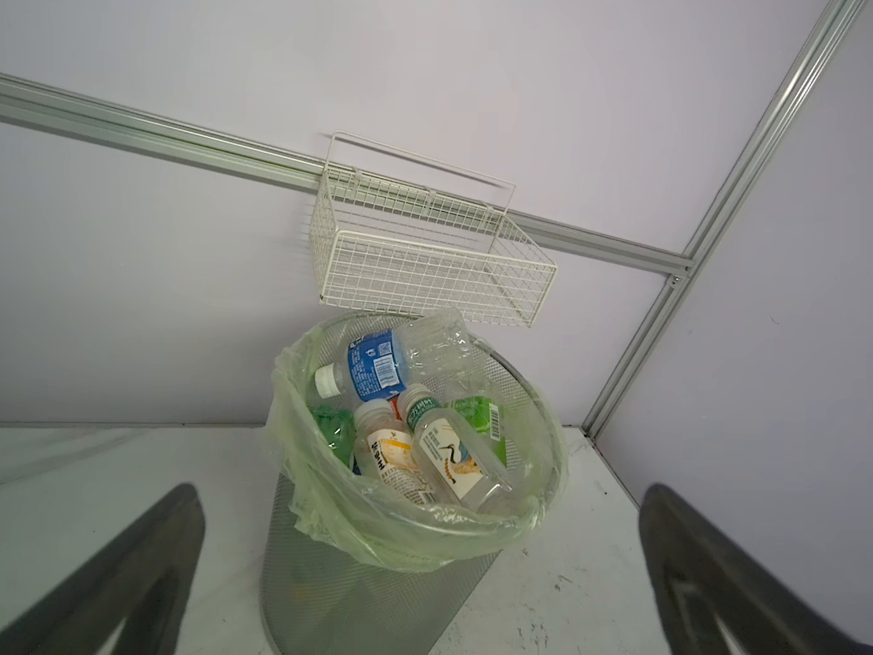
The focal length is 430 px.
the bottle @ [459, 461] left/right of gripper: Right
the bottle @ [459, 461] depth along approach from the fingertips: 7.5 in
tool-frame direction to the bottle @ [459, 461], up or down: Down
